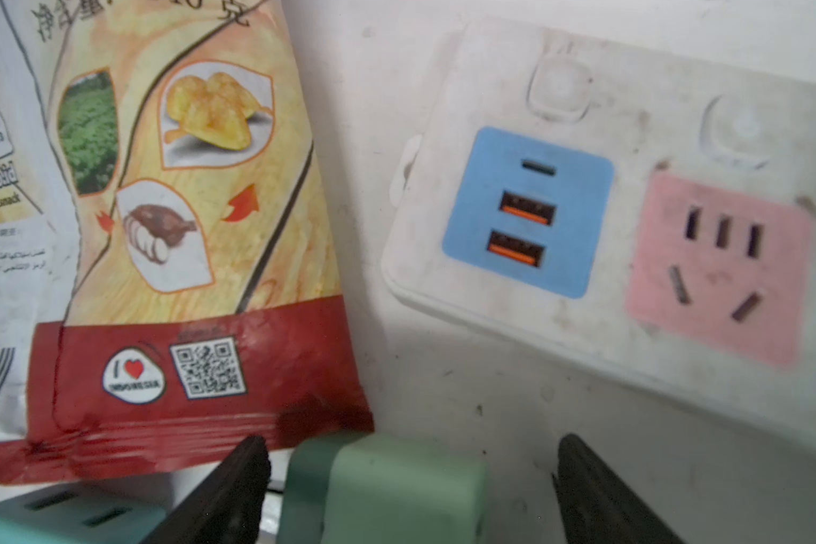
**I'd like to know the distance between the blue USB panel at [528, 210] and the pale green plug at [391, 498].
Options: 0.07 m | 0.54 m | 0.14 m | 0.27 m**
0.07 m

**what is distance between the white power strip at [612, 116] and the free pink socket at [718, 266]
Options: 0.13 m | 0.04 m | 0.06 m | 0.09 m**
0.04 m

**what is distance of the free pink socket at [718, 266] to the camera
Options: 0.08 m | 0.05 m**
0.08 m

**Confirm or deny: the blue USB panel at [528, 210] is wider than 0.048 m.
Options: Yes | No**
No

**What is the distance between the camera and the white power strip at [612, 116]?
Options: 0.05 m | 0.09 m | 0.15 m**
0.09 m

